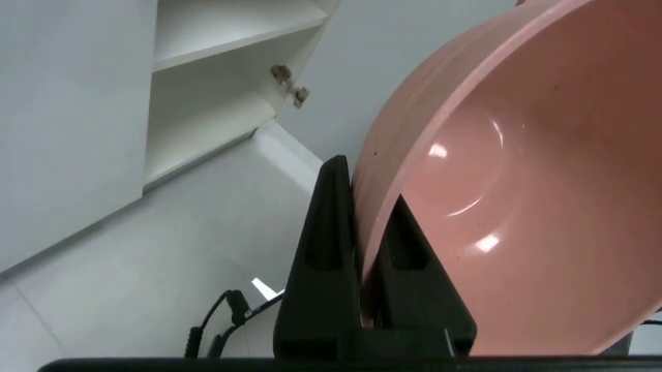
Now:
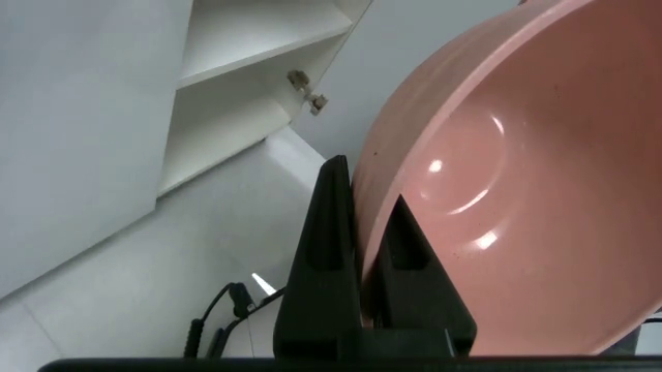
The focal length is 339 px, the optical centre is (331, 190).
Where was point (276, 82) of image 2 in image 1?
[259, 76]
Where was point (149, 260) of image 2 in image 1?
[138, 250]
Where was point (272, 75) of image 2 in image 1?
[254, 69]
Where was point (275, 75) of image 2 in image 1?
[257, 70]
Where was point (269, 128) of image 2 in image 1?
[255, 122]
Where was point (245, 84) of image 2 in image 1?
[231, 81]
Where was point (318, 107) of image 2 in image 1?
[300, 100]
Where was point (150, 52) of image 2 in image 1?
[122, 25]
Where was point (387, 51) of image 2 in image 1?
[361, 40]
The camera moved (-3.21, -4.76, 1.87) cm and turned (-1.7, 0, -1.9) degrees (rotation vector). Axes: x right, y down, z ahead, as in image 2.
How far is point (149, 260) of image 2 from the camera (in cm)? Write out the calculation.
Same point in image 1: (138, 250)
Lens distortion: small
Without the rotation = (138, 250) rotated by (1.7, 0, 1.9) degrees = (137, 233)
Parallax in y = 233 − 260 = -27 px
Pixels from centre = 233 − 190 = 43 px
Depth = (focal length × move down − pixels from centre × move ahead) / parallax = (339 × (-4.76) − 43 × 1.87) / (-27) = (-1613.64 − 80.41) / (-27) = -1694.05 / (-27) = 62.7 cm
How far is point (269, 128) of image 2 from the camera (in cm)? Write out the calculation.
Same point in image 1: (255, 122)
Lens distortion: small
Without the rotation = (255, 122) rotated by (1.7, 0, 1.9) degrees = (257, 109)
Parallax in y = 109 − 128 = -19 px
Pixels from centre = 109 − 190 = -81 px
Depth = (focal length × move down − pixels from centre × move ahead) / parallax = (339 × (-4.76) − (-81) × 1.87) / (-19) = (-1613.64 − (-151.47)) / (-19) = -1462.17 / (-19) = 77.0 cm
